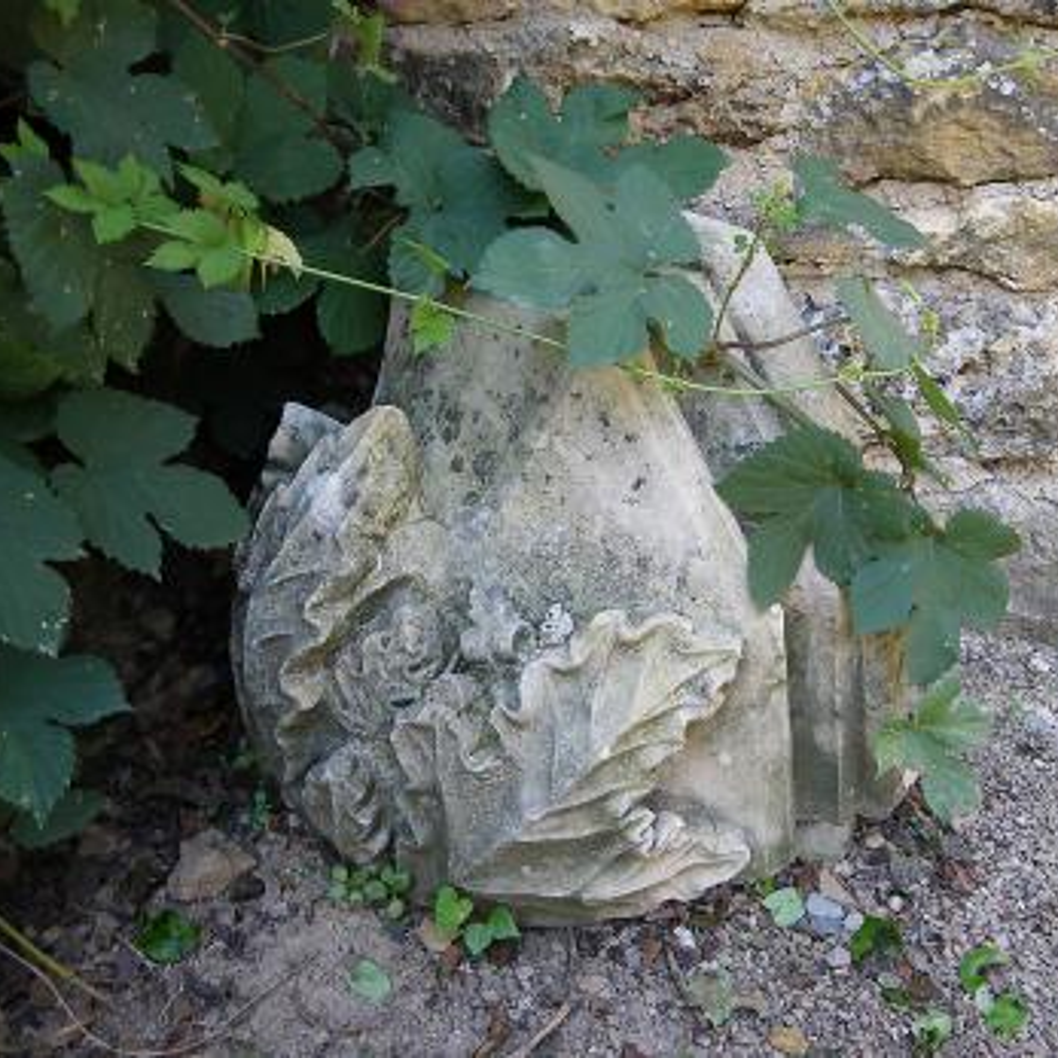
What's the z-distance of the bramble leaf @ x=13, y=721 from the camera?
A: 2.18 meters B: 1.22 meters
B: 1.22 meters
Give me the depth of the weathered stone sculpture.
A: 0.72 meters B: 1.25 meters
B: 1.25 meters
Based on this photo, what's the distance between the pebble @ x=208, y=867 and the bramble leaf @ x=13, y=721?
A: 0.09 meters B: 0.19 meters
B: 0.19 meters
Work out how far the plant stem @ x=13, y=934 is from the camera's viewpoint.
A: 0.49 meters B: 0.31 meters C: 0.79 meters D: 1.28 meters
D: 1.28 meters
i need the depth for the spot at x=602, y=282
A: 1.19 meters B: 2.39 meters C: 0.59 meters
A: 1.19 meters
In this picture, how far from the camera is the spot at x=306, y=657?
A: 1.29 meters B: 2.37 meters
A: 1.29 meters
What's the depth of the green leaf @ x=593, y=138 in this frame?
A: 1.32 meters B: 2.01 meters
A: 1.32 meters
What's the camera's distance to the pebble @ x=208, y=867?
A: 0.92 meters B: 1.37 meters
B: 1.37 meters
